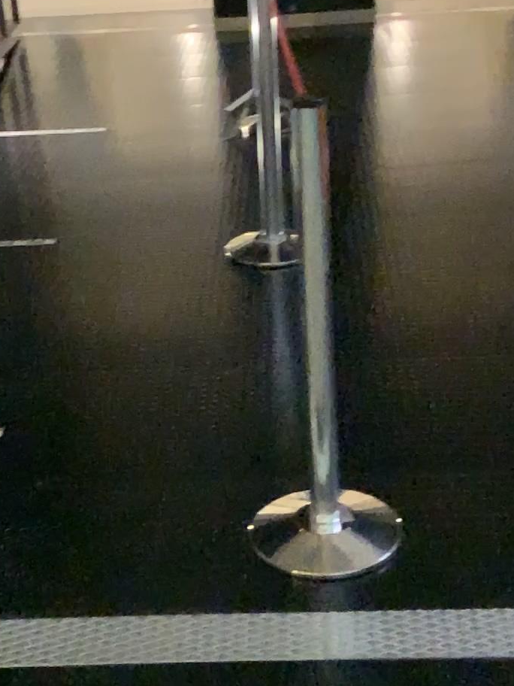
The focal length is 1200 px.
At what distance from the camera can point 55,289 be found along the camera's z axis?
164 inches

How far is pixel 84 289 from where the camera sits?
4.13 meters

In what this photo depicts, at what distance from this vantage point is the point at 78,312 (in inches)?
156

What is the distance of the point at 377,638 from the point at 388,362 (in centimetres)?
123

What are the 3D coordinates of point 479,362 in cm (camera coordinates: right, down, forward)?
(64, 6, 347)

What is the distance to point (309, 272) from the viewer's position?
2.46 meters

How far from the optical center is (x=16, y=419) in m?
3.33

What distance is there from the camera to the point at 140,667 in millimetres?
2378

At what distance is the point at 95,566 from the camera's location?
2.68m

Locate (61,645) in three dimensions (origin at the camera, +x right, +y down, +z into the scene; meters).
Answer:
(-0.40, 0.62, 2.43)

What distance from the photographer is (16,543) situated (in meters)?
2.78

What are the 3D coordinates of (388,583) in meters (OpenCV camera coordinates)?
(0.28, 0.52, 2.57)

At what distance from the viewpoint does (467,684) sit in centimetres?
228
